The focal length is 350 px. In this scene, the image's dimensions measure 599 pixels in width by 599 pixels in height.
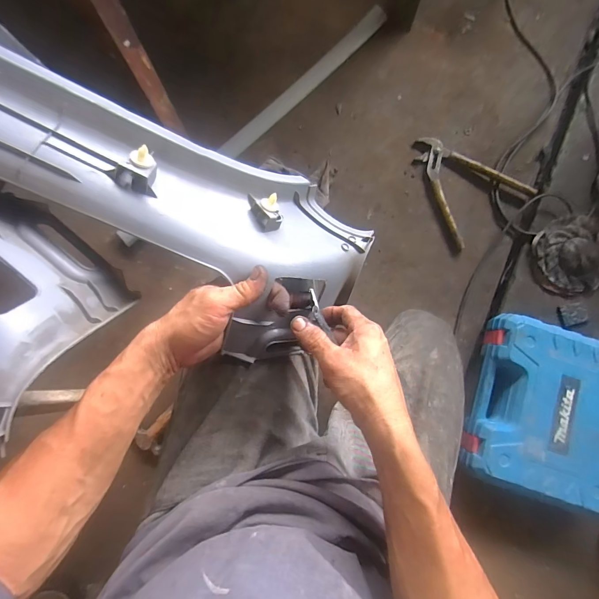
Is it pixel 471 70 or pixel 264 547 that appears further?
pixel 471 70

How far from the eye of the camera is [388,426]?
11.03 inches

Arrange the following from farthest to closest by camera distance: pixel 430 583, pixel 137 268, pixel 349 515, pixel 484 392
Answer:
pixel 137 268 > pixel 484 392 > pixel 349 515 > pixel 430 583

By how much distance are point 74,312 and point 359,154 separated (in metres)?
0.617

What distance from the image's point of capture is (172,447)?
38.0 cm

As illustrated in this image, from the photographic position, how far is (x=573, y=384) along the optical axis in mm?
571

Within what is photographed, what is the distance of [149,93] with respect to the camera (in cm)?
52.4

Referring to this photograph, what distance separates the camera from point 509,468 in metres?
0.546

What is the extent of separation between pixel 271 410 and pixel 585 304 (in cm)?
64.0

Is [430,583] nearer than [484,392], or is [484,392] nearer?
[430,583]

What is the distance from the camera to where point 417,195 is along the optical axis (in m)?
0.701

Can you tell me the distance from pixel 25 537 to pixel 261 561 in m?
0.171

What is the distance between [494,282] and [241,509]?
0.609m

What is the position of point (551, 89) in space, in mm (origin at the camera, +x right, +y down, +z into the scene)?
(528, -440, 728)

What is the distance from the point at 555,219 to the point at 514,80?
1.040ft

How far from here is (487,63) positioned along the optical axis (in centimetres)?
74.9

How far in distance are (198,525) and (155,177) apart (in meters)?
0.313

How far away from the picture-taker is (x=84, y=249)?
0.320 meters

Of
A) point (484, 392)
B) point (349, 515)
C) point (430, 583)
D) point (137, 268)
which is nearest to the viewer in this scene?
point (430, 583)

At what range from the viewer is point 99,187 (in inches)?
11.20

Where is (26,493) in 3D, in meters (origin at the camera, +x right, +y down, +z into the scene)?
(-0.200, 0.142, 0.254)

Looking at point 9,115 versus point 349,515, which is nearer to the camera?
point 9,115

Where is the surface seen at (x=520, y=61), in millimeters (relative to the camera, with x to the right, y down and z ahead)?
(474, -512, 746)
